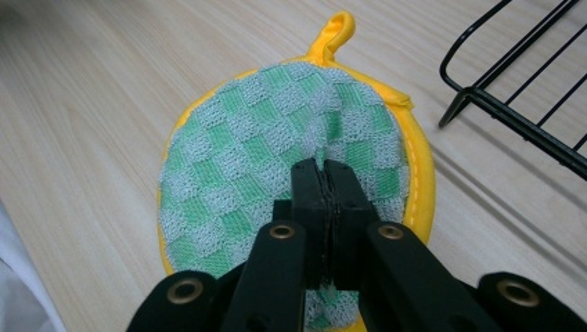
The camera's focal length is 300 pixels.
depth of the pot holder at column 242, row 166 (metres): 0.11
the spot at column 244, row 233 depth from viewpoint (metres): 0.10
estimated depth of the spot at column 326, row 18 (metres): 0.23
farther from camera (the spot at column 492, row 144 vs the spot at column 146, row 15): spot at column 146, row 15
